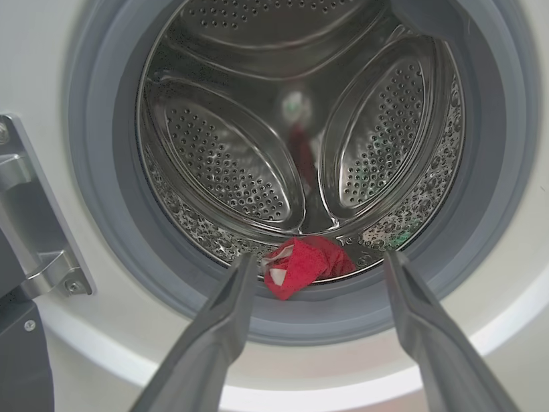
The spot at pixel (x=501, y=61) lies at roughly 20.1 cm from the camera.
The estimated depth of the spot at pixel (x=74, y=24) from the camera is 18.3 cm.
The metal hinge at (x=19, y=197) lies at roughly 22.2 cm from the camera.
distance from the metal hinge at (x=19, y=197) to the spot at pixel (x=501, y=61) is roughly 32.3 cm
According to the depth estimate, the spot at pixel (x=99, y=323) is 26.1 cm from the camera.
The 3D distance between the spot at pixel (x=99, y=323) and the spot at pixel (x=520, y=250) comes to 33.9 cm.
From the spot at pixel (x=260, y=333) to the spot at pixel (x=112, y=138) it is 18.2 cm.
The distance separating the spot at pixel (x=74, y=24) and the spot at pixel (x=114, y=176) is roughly 8.6 cm.
